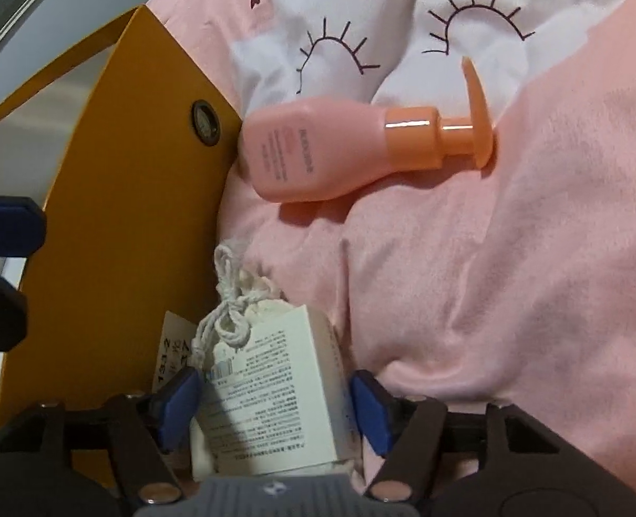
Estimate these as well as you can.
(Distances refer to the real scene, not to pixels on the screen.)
[INFO] the spot at 391,323–the spot at 181,67 distance: 0.153 m.
[INFO] depth reading for the spot at 181,67: 0.170 m.
[INFO] the spot at 532,171 distance to camera: 0.101 m.
[INFO] sensor-to-spot at 503,78 distance: 0.143 m.
[INFO] dist the spot at 503,78 to the spot at 532,171: 0.068 m.
